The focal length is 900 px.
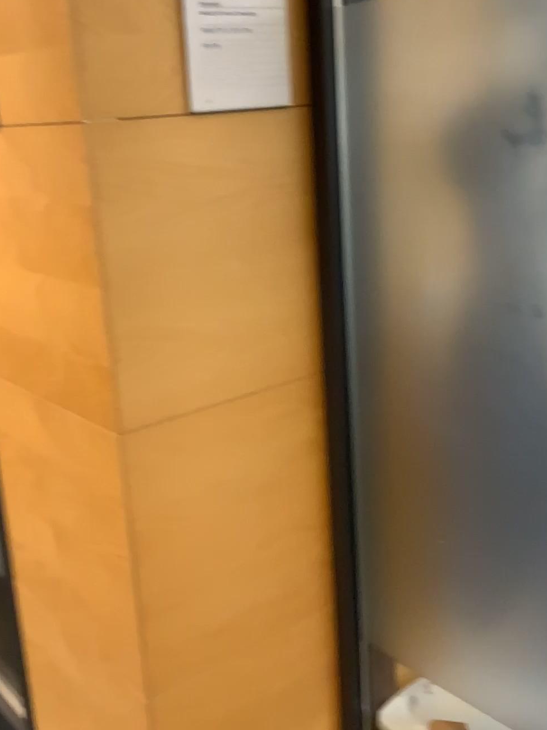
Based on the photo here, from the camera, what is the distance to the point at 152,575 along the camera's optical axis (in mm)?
1579

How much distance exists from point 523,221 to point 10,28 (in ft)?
2.82

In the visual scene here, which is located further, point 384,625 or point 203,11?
point 384,625

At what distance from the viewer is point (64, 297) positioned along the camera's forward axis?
162 cm

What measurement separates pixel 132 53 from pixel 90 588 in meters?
1.02

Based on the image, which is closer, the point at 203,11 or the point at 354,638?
the point at 203,11

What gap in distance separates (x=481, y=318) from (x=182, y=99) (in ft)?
1.95

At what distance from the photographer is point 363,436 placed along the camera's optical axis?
1.75 m

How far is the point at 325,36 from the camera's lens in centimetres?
156

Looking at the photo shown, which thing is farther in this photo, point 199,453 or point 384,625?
point 384,625

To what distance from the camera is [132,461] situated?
5.05 ft

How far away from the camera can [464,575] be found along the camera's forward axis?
64.0 inches

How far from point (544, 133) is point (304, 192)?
471 mm

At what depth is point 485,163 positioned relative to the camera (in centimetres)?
140

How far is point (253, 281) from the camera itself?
159cm

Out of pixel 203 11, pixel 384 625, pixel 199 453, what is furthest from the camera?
pixel 384 625

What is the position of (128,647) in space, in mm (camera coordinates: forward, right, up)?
(1712, -274, -529)

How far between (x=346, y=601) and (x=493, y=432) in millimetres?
590

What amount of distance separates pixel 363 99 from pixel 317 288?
0.35m

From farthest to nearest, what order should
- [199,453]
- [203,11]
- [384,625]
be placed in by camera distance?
[384,625] → [199,453] → [203,11]

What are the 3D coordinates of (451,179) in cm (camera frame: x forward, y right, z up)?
(150, 30, 31)

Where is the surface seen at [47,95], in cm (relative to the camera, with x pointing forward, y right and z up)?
(145, -37, 44)

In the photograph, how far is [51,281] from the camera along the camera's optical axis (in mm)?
1610
